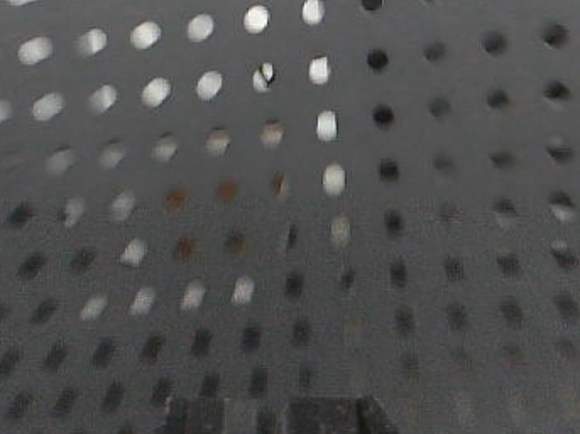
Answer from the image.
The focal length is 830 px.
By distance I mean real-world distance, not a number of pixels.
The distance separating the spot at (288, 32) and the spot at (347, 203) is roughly 0.062 metres.
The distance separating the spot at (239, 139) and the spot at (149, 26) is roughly 0.043 metres.
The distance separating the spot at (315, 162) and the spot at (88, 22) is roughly 0.078 metres.
